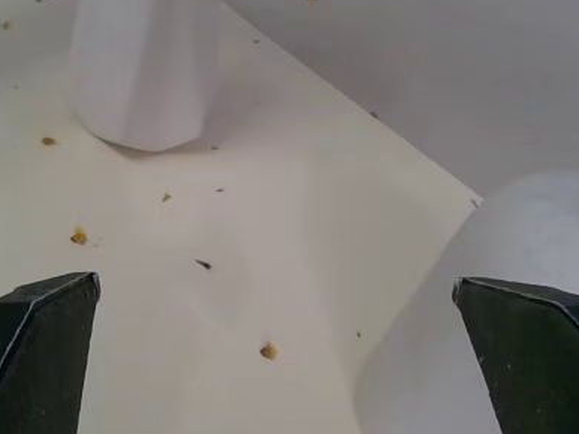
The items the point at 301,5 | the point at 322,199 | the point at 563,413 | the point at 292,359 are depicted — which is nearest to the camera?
the point at 563,413

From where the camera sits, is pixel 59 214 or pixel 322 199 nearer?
pixel 59 214

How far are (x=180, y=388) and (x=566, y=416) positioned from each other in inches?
6.84

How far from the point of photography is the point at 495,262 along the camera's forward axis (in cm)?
17.5

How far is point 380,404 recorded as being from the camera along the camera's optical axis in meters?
0.224

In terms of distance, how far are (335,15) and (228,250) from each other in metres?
0.262

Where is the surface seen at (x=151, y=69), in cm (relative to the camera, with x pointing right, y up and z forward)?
(-6.4, 6.8, 27.1)

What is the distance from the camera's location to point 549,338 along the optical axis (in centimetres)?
8.2

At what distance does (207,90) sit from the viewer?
11.81 inches

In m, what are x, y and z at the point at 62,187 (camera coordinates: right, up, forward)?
(-0.109, 0.014, 0.277)

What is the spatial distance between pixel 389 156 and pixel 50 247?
21.0cm

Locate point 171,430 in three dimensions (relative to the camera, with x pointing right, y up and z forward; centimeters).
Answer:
(-4.4, -7.9, 21.5)

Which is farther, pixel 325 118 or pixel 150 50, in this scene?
pixel 325 118

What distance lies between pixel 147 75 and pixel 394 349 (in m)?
0.163

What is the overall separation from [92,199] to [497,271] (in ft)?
0.610

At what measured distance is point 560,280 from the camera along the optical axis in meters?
0.161

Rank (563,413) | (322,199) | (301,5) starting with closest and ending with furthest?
1. (563,413)
2. (322,199)
3. (301,5)

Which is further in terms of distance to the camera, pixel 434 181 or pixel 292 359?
pixel 434 181

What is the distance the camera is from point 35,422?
7.0cm

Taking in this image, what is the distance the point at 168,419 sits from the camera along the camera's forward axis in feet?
0.714

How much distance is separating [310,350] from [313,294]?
3.1cm

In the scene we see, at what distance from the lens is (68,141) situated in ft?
0.977

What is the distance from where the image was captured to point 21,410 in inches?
2.59
